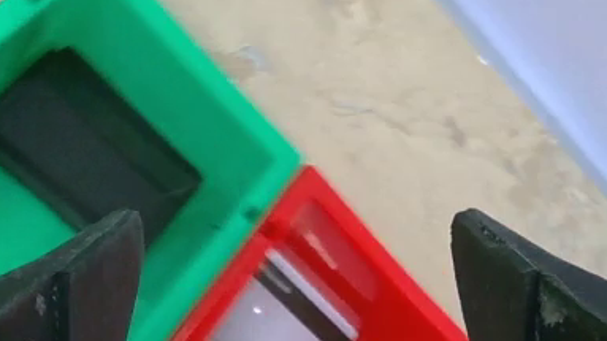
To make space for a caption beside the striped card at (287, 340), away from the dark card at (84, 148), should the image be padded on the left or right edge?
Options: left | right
right

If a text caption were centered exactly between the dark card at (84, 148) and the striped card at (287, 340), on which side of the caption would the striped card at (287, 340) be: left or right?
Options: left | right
right

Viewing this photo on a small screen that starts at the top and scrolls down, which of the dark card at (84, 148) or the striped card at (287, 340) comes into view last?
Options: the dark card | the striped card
the striped card

